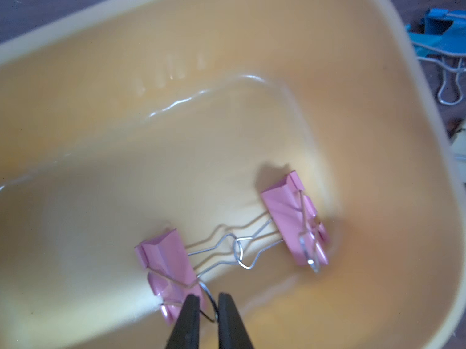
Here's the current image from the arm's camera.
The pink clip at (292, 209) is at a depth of 136mm.
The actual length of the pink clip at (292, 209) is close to 57mm.
